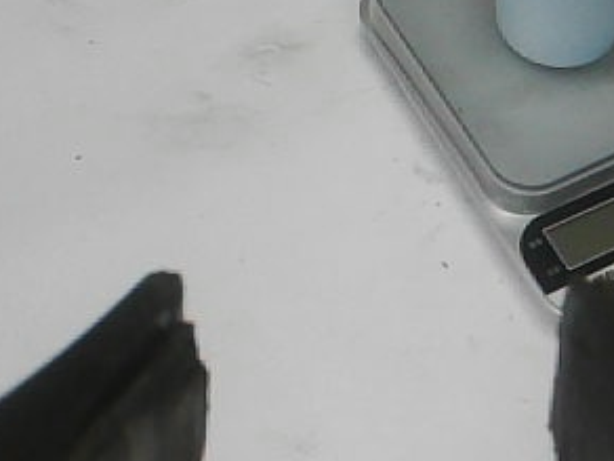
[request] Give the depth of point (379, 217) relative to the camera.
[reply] 18.1 in
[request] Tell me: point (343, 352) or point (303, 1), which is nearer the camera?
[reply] point (343, 352)
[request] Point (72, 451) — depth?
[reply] 3.2 in
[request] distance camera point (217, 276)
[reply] 17.7 in
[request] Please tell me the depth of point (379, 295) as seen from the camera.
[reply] 17.3 in
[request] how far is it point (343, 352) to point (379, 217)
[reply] 2.6 in
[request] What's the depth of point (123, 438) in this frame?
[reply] 3.6 in
